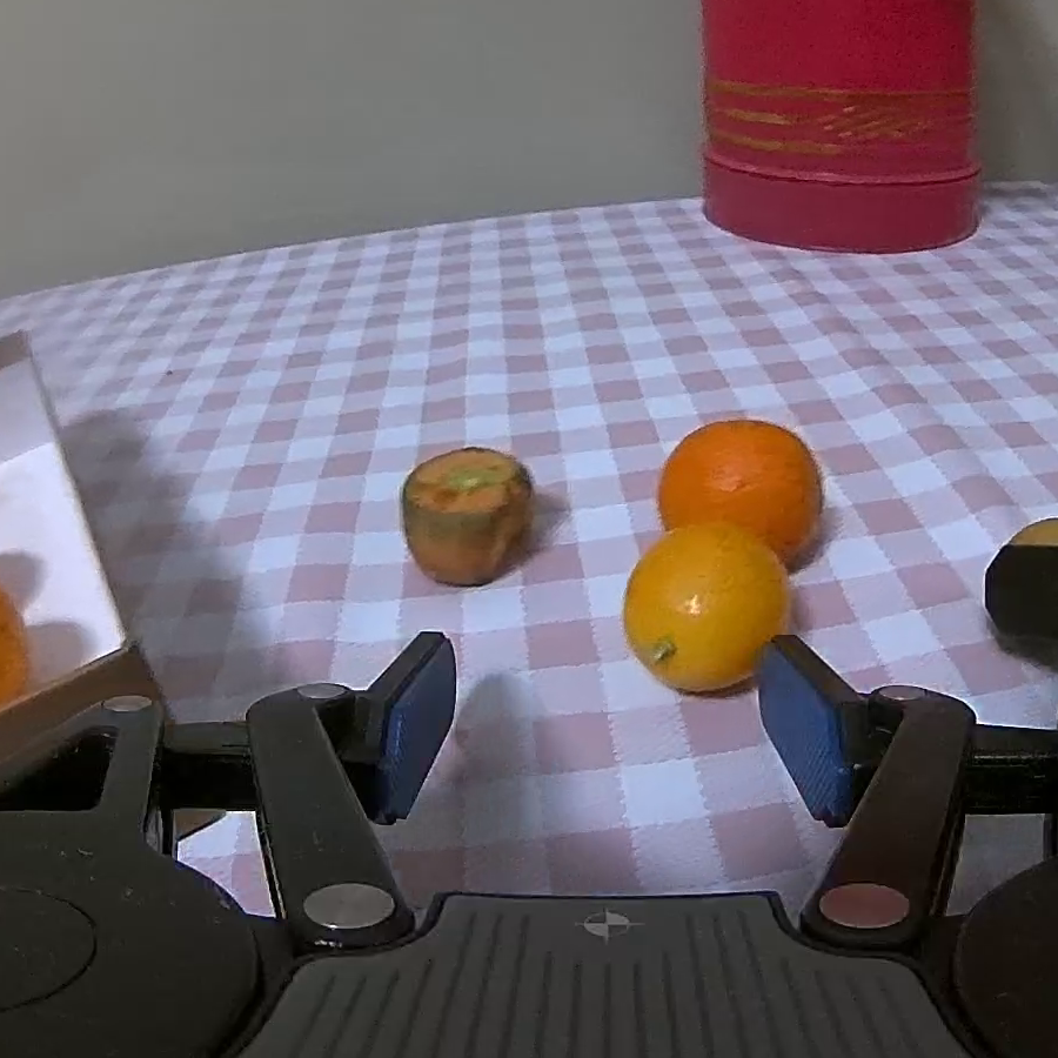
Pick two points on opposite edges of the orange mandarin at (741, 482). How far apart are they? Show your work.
Real span ≈ 3.8 cm
Opposite edges: (667, 458), (824, 510)
Apparent span = sqrt((824 - 667)^2 + (510 - 458)^2) = 165 px
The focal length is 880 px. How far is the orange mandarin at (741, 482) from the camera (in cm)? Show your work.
Depth = focal length * real span / apparent span = 880 * 3.8 / 165 = 20.3 cm
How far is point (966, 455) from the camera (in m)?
0.24
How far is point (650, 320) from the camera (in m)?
0.34
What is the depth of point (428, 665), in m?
0.13
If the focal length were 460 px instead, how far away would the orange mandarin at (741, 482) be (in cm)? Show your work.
Depth = focal length * real span / apparent span = 460 * 3.8 / 165 = 10.6 cm
